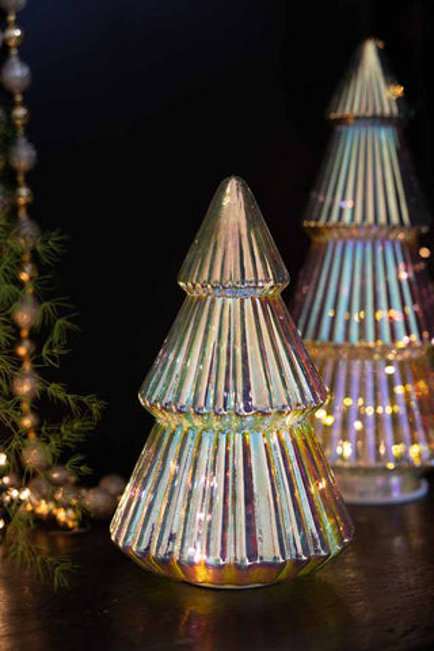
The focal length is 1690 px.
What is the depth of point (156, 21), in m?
0.983
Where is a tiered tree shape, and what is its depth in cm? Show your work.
Location: (233, 422)
Endpoints: (229, 585), (233, 178)
Span in pixels = √((233 - 229)² + (585 - 178)²) = 407 px
Real span ≈ 20.0 cm
Distance = focal length × real span / span in pixels = 1690 × 20.0 / 407 = 83.0 cm
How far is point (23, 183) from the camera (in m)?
0.920
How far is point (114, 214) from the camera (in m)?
0.980
